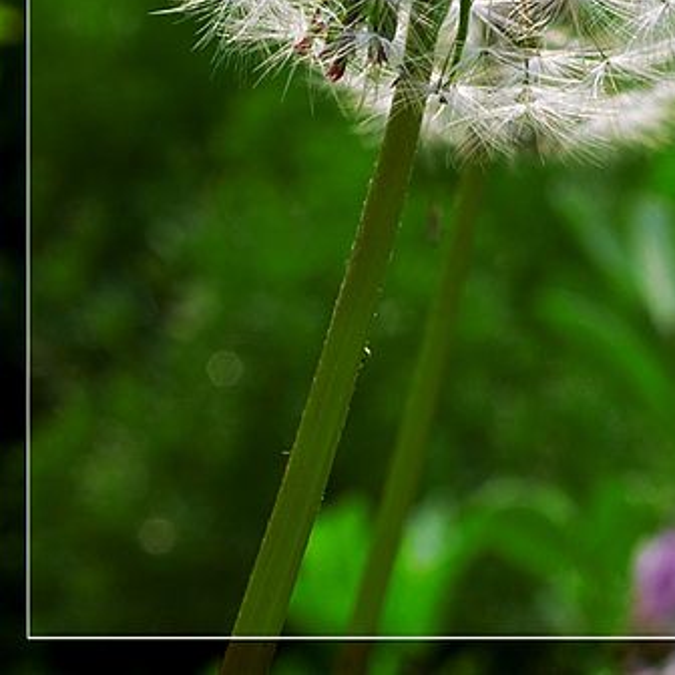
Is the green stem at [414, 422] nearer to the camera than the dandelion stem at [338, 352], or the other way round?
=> dandelion stem
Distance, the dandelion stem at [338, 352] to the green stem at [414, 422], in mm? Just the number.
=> 34
